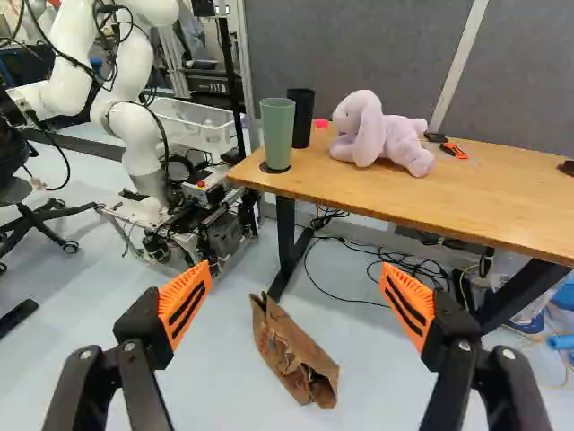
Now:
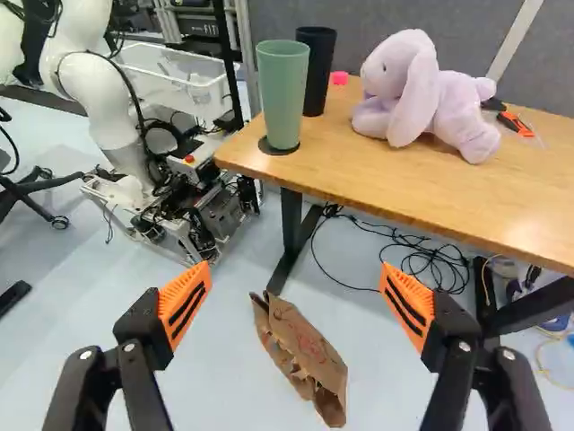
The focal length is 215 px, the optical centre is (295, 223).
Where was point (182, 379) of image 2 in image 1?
[182, 389]
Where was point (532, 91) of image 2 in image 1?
[468, 127]
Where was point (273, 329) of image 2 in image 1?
[270, 325]
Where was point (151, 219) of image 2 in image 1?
[165, 234]
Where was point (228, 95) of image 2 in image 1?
[234, 136]
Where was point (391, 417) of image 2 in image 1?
[384, 419]
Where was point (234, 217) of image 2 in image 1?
[234, 238]
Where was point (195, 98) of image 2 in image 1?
[208, 138]
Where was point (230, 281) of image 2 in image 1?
[229, 296]
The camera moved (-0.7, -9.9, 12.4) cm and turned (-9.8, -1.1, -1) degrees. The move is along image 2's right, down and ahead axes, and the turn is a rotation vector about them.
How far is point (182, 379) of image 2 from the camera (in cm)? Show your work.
Same point in image 1: (182, 389)
Lens distortion: small
Corrected for the turn = (182, 389) rotated by (9.8, 1.1, 1) degrees = (196, 334)
Shift in y = 334 - 379 = -45 px
Pixels from centre = 334 - 223 = 111 px
Depth = (focal length * move down - pixels from centre * move ahead) / shift = (215 * (-9.9) - 111 * 12.4) / (-45) = (-2128.5 - 1376.4) / (-45) = -3504.9 / (-45) = 77.9 cm
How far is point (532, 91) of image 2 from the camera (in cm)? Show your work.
Same point in image 1: (468, 127)
Lens distortion: too large to triangulate
Depth by eye ~ 59.3 cm
